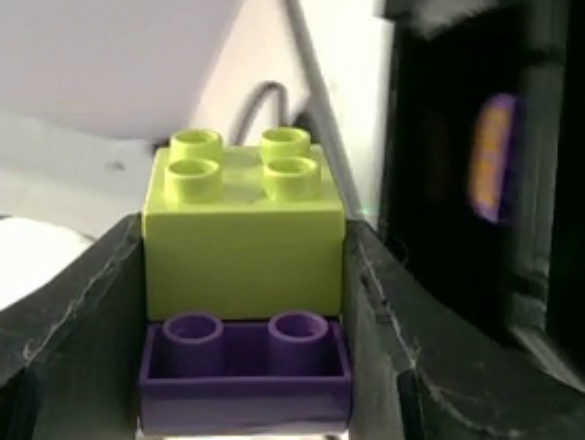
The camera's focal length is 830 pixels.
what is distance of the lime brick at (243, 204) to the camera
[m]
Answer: 0.134 m
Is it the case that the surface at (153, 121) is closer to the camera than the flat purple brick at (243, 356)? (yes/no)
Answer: no
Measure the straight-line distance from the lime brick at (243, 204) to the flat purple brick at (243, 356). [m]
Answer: 0.024 m
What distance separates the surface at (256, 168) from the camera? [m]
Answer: 0.149 m
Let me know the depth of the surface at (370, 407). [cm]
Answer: 9.2 cm
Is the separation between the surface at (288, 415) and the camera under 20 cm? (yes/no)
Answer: yes
